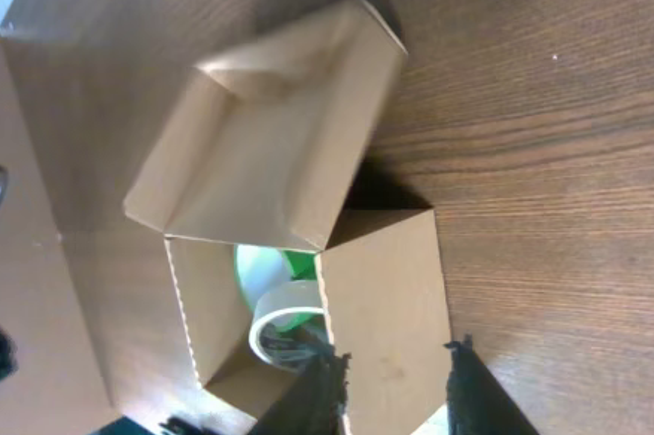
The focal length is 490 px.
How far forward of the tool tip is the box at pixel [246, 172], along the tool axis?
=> ~23.9 centimeters
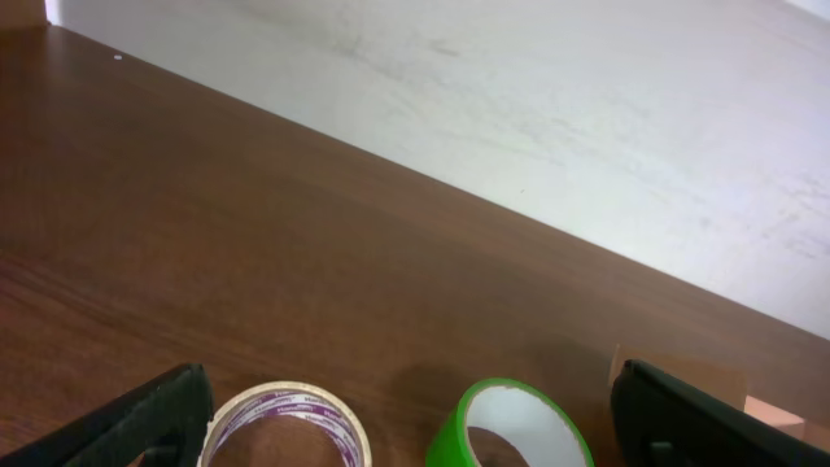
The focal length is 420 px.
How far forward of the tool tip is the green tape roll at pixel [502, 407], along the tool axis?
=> ~13.3 centimeters
